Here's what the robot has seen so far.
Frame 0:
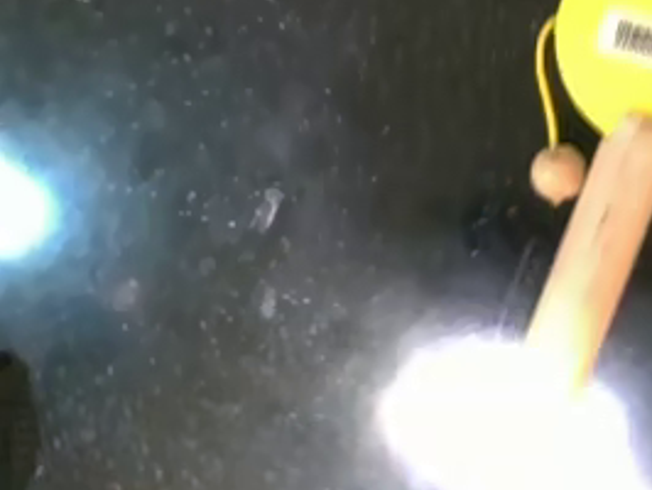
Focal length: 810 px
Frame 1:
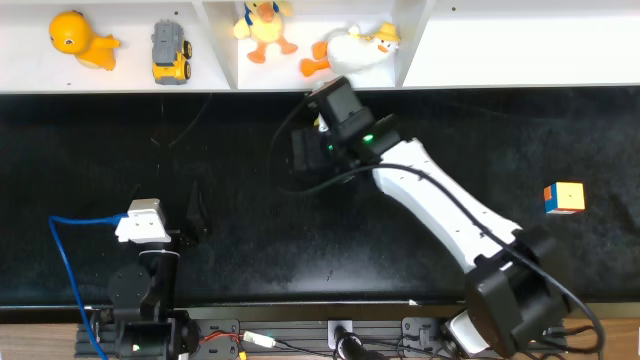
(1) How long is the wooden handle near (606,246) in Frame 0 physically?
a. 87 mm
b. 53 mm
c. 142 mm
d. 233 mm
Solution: b
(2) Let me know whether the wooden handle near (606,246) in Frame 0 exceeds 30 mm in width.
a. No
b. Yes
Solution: a
